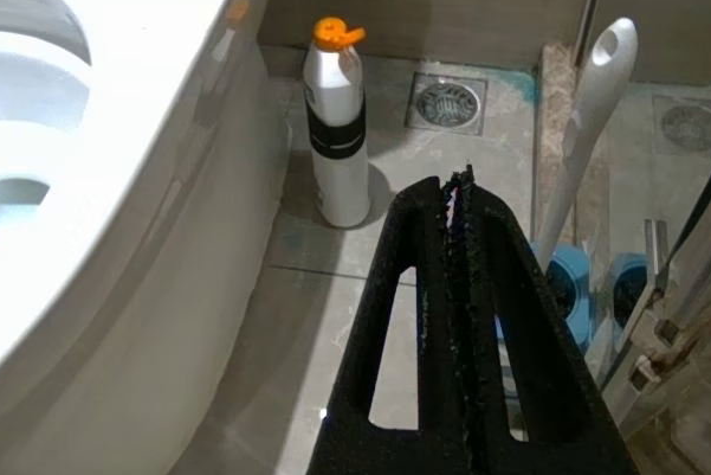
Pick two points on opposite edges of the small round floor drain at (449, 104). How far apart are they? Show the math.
True span ≈ 7.9 cm
Endpoints: (415, 104), (477, 104)
Span in the image = 477 - 415 = 62 px
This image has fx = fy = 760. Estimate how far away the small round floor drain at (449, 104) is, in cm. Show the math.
Distance = focal length · true span / span in the image = 760 · 7.9 / 62 = 96.8 cm
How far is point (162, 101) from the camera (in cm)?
45.2
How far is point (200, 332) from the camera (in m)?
0.720
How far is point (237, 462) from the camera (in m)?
0.736
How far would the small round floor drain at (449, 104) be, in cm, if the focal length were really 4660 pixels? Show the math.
Distance = focal length · true span / span in the image = 4660 · 7.9 / 62 = 593.8 cm
